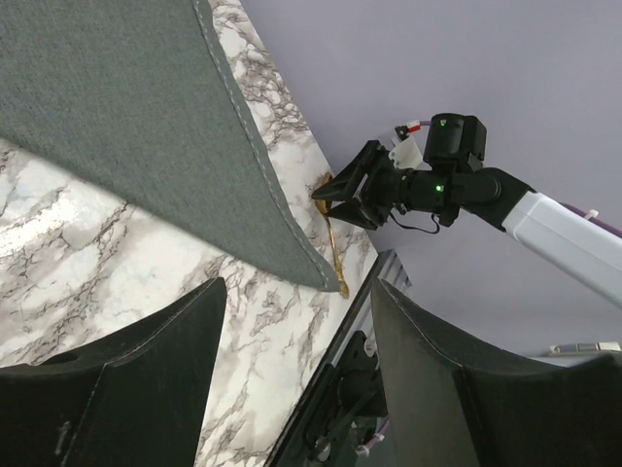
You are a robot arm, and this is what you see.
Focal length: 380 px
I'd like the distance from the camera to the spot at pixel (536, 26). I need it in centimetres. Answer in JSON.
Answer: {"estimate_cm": 48.2}
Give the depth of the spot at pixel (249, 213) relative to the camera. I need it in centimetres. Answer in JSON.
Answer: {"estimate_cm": 49.6}
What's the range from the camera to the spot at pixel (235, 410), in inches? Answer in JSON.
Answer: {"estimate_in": 16.4}
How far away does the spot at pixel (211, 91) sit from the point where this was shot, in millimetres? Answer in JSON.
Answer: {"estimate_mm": 492}
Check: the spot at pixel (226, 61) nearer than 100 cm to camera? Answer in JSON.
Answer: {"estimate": true}
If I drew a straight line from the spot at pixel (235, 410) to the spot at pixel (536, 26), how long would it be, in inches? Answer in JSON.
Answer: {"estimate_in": 23.4}
